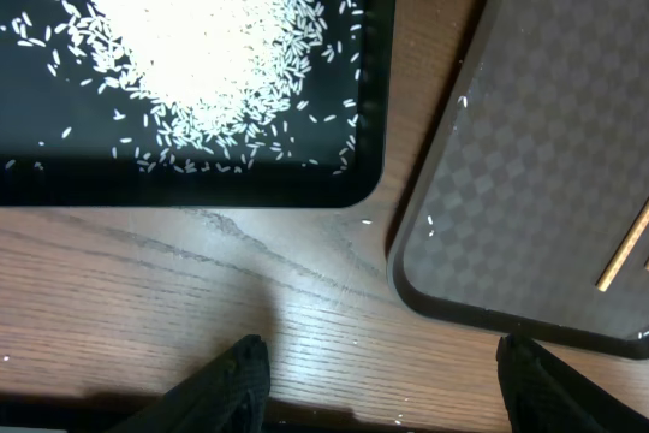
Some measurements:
- wrist-cam vertical offset from the gripper's centerline to the black tray @ (42, 104): 36 millimetres up
- the black tray @ (42, 104) lateral offset from jaws: 179 millimetres to the left
- forward end effector travel left to the black tray @ (42, 104): 139 millimetres
